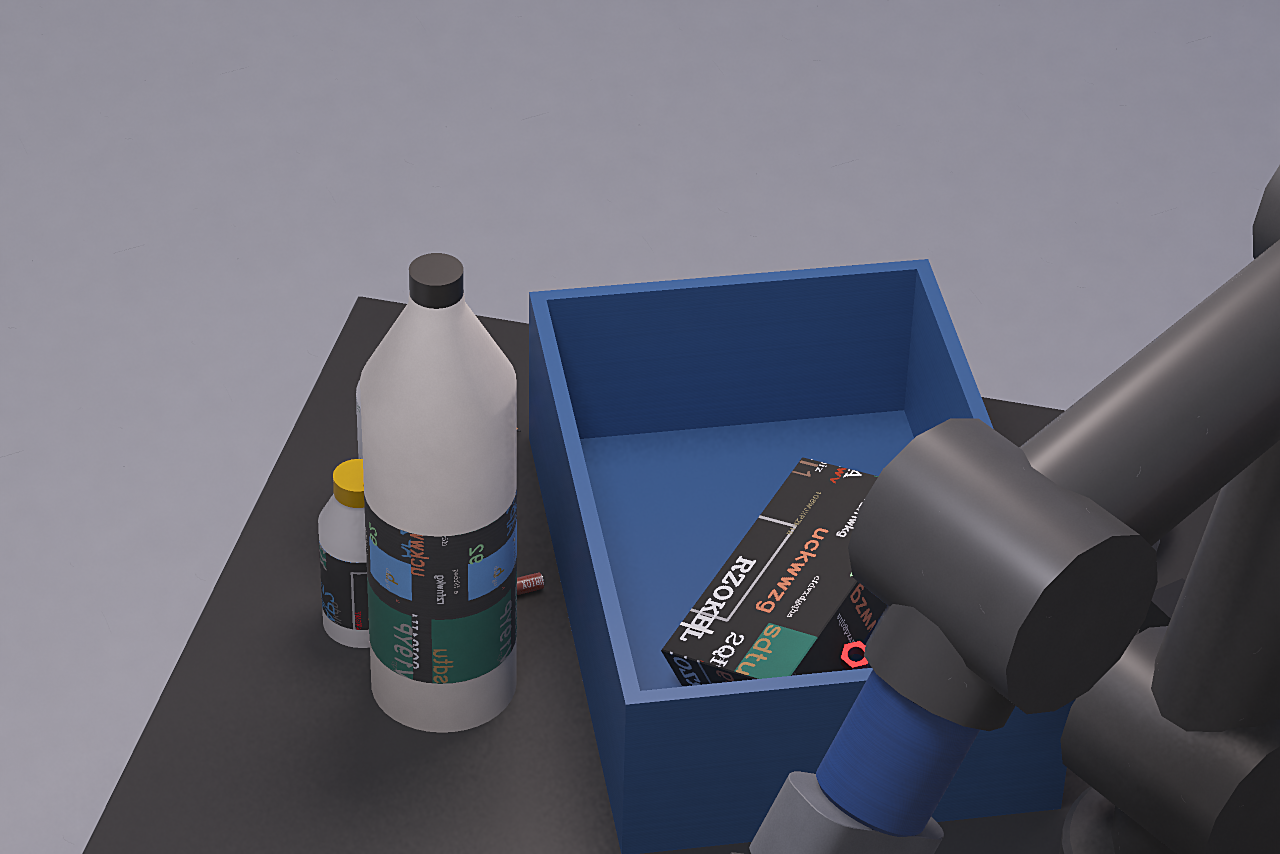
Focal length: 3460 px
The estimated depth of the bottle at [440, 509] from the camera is 1.95 m.
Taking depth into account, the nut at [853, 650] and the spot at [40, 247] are 1.60 m apart.
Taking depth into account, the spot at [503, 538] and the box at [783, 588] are 0.18 m apart.
